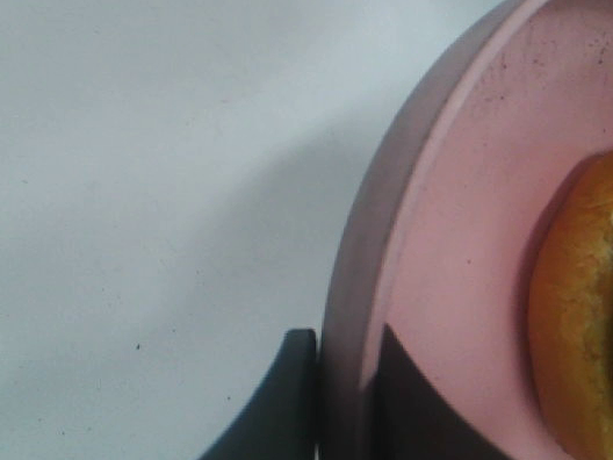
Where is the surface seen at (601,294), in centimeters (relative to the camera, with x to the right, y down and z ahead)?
(7.4, 1.6, 14.5)

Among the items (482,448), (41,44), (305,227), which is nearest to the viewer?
(482,448)

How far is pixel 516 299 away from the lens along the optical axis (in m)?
0.162

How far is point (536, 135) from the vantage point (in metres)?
0.156

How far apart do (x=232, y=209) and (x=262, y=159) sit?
3.1cm

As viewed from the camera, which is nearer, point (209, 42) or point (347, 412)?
point (347, 412)

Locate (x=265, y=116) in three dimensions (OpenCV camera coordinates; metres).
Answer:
(-0.021, -0.059, 0.301)

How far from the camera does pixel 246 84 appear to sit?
0.293m

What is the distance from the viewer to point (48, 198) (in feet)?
0.798

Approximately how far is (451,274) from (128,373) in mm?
178

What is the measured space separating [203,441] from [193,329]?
0.058 meters

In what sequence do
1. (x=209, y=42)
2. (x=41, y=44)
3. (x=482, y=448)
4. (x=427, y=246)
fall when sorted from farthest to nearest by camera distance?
1. (x=209, y=42)
2. (x=41, y=44)
3. (x=427, y=246)
4. (x=482, y=448)

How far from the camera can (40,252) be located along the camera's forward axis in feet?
0.797

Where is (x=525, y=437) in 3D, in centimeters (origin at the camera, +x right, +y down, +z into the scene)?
(6.1, 5.8, 16.2)

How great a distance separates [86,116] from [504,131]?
17.8 centimetres

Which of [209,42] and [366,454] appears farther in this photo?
[209,42]

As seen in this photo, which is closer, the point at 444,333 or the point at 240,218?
the point at 444,333

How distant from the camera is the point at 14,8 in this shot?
23.2 cm

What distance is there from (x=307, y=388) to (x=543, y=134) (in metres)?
0.105

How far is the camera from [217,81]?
11.15 inches

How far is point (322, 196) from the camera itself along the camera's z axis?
0.329m

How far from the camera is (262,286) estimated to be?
1.017 ft

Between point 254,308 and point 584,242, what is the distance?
0.190m
